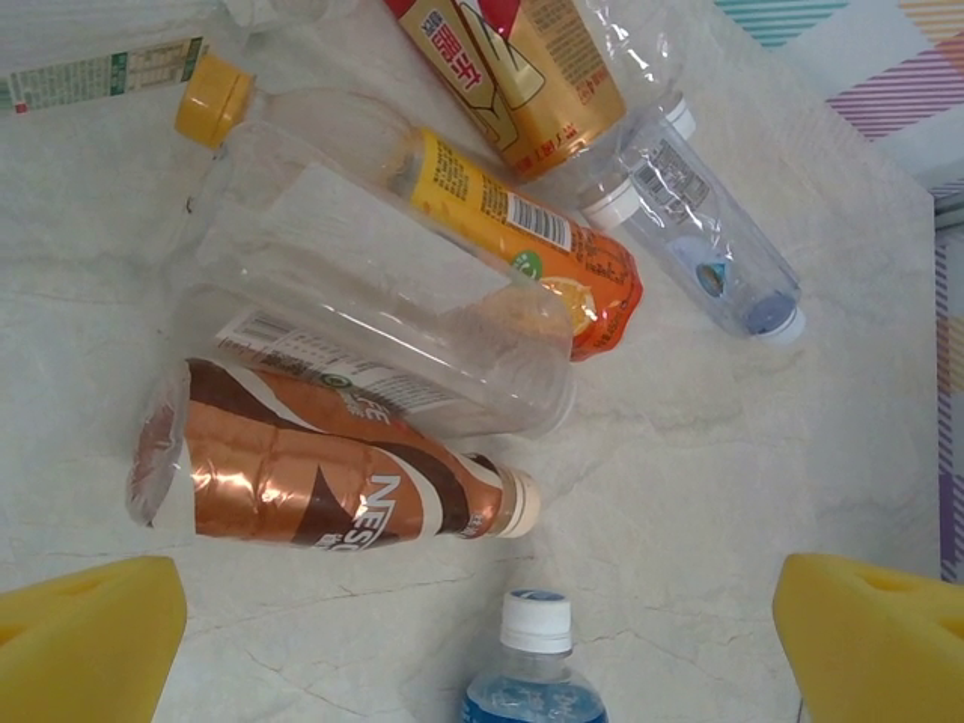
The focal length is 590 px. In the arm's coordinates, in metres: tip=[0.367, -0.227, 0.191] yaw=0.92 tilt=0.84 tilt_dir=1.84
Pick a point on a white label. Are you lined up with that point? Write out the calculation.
White label: at (262, 339)
Spot straight below the gripper: (273, 530)
Gap right in the image ≈ -0.004 m
Gap up in the image ≈ 0.063 m
Image right, in the arm's axes = (cos(yaw), sin(yaw)) = (cos(0.92), sin(0.92)) = (0.606, 0.796)
Image up, in the arm's axes = (-sin(yaw), cos(yaw)) = (-0.796, 0.606)
Move = gap right × image right + gap up × image up = -0.004 × (0.606, 0.796) + 0.063 × (-0.796, 0.606) = (-0.053, 0.035) m
New position = tip + move = (0.367, -0.227) + (-0.053, 0.035) = (0.314, -0.192) m
Length of the move = √((-0.053)² + 0.035²) = 0.064 m
Lined up (within 0.02 m)? 0.064 ≥ 0.02, so no
